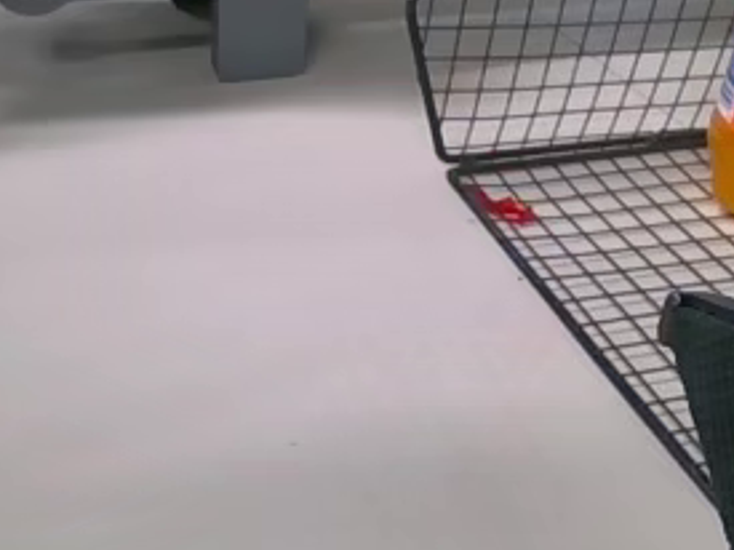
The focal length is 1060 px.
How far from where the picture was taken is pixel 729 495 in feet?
0.319

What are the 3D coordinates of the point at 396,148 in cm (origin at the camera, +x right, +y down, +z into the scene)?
(1.1, -5.4, 45.2)

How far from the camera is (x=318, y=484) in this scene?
28.4cm

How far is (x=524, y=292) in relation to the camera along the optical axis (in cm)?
37.1

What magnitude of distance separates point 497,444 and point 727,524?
210mm

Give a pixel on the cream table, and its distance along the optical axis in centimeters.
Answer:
(169, 332), 33.4 centimeters

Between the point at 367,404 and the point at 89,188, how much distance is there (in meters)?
0.161

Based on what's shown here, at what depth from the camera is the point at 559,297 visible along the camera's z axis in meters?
0.369

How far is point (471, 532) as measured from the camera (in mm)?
276

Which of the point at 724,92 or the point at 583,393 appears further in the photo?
the point at 724,92

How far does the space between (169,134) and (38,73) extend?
92 mm

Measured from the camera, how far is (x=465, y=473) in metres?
0.294

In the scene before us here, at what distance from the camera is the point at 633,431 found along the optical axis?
31.7 cm

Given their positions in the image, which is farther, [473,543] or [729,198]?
[729,198]

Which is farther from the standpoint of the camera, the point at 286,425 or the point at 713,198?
the point at 713,198

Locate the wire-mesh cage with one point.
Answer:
[567, 36]

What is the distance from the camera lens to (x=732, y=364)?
0.316 ft

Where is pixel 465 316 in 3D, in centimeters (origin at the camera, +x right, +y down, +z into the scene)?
(3.1, 1.4, 35.6)

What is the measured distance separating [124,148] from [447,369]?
0.606ft
